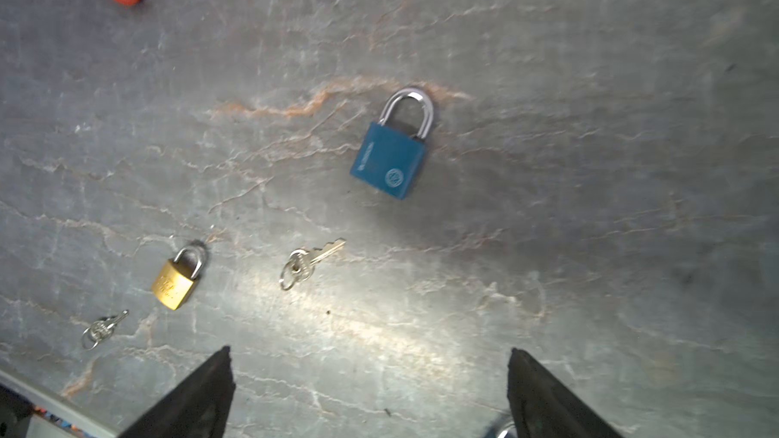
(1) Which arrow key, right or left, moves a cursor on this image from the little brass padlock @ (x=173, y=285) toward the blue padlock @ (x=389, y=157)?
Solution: right
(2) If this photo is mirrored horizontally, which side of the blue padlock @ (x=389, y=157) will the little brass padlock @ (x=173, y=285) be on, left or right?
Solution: right
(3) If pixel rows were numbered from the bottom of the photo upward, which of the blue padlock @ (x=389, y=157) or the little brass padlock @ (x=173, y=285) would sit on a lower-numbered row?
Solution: the little brass padlock
